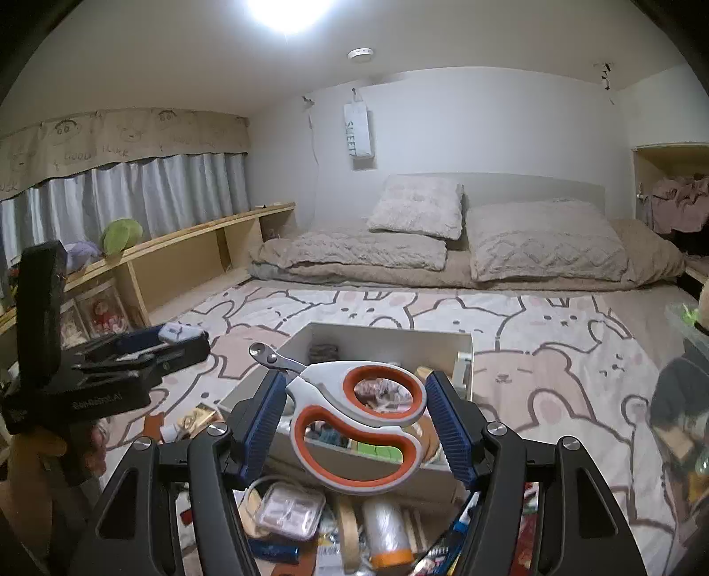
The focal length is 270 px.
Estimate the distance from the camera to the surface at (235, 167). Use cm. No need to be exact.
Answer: 136 centimeters
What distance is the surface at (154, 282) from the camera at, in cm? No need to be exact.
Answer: 93 centimeters
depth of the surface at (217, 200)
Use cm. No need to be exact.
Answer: 128 centimeters
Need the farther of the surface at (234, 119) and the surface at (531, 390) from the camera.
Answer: the surface at (234, 119)
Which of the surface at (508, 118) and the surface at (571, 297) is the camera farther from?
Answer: the surface at (508, 118)
